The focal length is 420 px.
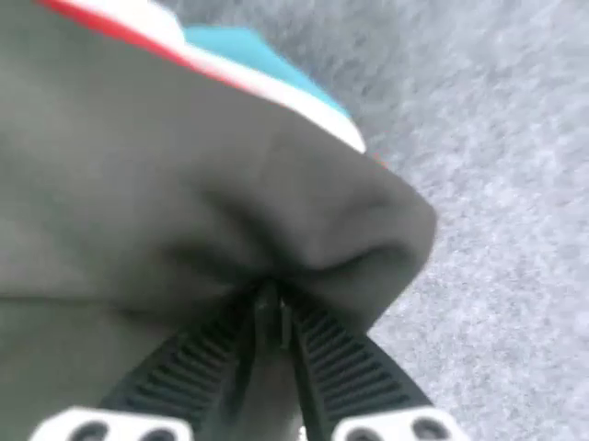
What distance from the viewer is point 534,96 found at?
0.681 feet

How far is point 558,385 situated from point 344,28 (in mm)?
215

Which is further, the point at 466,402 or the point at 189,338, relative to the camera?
the point at 466,402

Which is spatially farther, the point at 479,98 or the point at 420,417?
the point at 479,98

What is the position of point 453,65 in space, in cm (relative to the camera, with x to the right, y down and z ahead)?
(7.6, -7.1, 19.7)

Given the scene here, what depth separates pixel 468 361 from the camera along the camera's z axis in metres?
0.21

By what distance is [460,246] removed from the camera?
204 millimetres

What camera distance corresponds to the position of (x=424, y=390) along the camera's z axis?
206 millimetres

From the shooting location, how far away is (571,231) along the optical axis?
217mm

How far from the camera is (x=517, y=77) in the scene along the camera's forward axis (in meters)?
0.20

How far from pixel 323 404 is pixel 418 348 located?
0.448 ft

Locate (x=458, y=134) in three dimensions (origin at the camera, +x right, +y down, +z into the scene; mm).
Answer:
(79, -39, 197)

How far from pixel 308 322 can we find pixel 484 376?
0.15 metres

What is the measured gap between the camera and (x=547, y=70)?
0.21 metres

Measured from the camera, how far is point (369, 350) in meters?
0.10

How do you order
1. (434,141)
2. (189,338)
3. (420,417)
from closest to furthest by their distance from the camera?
1. (420,417)
2. (189,338)
3. (434,141)

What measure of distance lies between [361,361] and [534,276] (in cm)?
16.4
